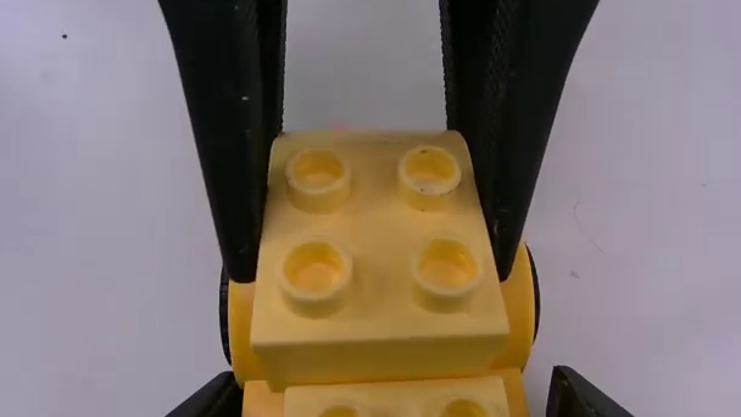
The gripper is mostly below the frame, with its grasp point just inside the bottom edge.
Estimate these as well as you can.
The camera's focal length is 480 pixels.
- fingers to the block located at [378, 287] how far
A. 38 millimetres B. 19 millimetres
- A
